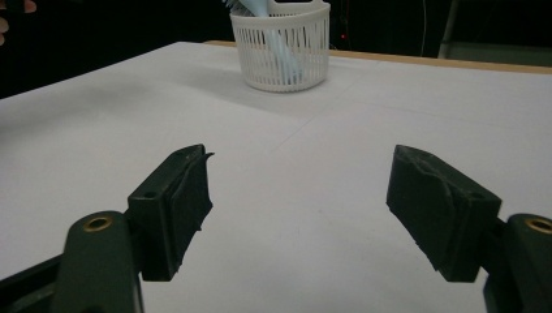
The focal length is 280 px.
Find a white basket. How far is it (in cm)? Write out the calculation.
Position in the image: (283, 41)
Edge pixels: (237, 46), (327, 46)
Size in the image = 327 - 237 = 90 px
Physical size ≈ 11.6 cm
Depth = focal length * physical size / size in the image = 280 * 11.6 / 90 = 36.1 cm
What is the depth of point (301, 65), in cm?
35.2
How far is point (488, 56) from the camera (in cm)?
138.6
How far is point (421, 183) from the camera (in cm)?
8.1
